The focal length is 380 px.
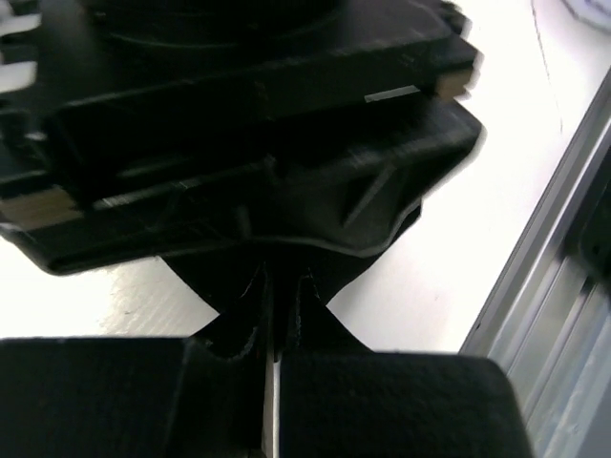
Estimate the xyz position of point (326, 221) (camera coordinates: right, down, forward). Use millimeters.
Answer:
(7, -3, 114)

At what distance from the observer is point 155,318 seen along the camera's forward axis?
160mm

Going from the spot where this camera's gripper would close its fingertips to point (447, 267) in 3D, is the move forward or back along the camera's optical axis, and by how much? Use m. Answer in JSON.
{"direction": "forward", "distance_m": 0.054}

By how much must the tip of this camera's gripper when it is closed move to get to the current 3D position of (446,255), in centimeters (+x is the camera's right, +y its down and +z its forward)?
(8.4, -0.5, 5.4)

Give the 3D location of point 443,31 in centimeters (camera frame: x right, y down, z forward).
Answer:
(2.6, -3.7, 6.8)

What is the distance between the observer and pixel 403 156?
81 mm

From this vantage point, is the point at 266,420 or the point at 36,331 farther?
the point at 36,331

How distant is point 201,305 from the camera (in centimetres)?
16.5

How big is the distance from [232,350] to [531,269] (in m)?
0.21

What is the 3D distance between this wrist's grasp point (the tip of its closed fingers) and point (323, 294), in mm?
19

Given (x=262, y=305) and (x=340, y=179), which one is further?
(x=262, y=305)

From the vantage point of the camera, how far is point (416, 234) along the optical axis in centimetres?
19.8

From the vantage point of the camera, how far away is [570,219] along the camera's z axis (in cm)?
23.0

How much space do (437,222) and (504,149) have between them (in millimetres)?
64

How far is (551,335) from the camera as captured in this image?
22.2 centimetres

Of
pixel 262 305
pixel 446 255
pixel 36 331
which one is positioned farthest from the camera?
pixel 446 255

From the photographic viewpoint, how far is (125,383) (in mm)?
32

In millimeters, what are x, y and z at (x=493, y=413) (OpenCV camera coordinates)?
(16, 15, 31)

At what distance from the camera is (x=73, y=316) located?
0.495ft

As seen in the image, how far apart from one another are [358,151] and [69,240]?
58 millimetres

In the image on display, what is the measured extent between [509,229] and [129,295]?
0.672 ft

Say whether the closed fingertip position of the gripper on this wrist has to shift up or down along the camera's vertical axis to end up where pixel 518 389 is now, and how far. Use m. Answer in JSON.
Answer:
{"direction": "down", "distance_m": 0.074}

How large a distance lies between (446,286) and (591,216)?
10.6 cm

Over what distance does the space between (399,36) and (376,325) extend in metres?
0.15

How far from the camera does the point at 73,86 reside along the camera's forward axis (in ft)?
0.18

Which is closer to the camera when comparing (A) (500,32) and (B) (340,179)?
(B) (340,179)

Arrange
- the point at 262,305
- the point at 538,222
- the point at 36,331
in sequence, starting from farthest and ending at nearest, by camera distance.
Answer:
the point at 538,222 > the point at 36,331 > the point at 262,305
